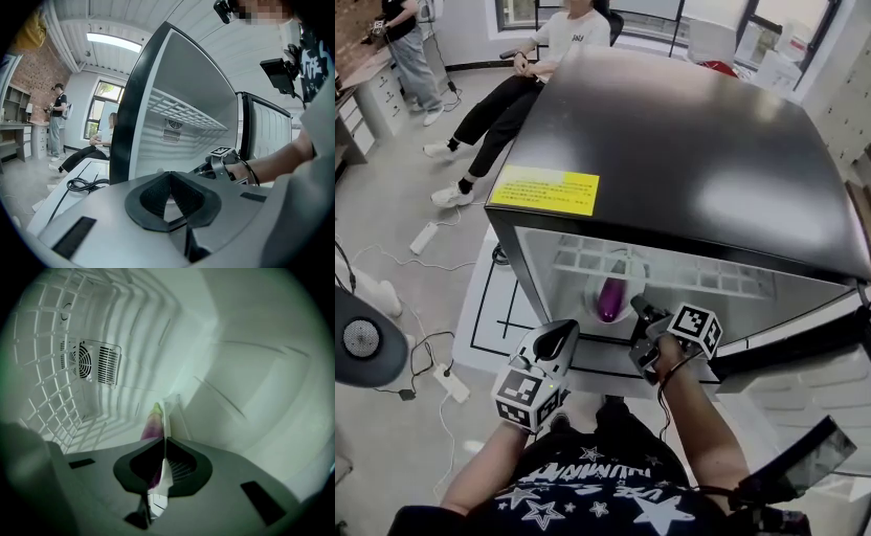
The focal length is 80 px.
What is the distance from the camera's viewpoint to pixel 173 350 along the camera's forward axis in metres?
0.148

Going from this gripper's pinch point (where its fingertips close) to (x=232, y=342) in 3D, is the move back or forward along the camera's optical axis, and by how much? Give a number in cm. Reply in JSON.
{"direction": "back", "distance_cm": 3.5}

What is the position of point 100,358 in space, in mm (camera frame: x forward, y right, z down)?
(135, -153, -96)

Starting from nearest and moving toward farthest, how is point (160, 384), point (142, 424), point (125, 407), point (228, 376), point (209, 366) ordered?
1. point (228, 376)
2. point (209, 366)
3. point (160, 384)
4. point (125, 407)
5. point (142, 424)

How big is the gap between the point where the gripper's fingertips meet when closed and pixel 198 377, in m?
0.111

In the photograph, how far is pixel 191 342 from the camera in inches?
5.43

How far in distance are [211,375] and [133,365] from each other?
0.156m

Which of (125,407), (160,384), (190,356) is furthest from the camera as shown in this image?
(125,407)

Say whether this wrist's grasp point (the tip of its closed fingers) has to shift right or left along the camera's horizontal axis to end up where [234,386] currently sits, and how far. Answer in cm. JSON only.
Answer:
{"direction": "right", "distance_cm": 7.5}

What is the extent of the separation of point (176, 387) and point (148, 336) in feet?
0.410

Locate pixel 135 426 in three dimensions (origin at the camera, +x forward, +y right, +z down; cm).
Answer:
(25.9, -11.5, 9.1)

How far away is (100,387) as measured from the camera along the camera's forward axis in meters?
0.176

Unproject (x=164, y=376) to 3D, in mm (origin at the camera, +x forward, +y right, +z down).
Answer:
(181, -8, -58)

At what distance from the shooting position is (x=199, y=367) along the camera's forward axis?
0.127 m

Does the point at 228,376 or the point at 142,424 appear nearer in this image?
the point at 228,376

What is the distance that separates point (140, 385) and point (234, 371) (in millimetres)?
185

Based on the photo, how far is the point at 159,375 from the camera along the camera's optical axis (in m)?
0.178

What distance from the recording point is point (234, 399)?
2.52 inches

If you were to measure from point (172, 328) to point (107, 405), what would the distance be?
266 mm

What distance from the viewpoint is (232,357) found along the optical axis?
0.072m

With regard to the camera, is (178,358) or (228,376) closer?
(228,376)

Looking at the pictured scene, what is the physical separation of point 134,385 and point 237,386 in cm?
19.9

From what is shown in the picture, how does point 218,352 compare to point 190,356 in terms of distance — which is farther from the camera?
point 190,356

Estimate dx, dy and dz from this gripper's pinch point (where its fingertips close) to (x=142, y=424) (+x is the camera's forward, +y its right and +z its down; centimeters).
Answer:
(16.1, -8.3, 3.1)

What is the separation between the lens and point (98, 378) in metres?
0.161

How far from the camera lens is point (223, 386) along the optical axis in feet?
0.262

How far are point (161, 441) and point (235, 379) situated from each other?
4.52 inches
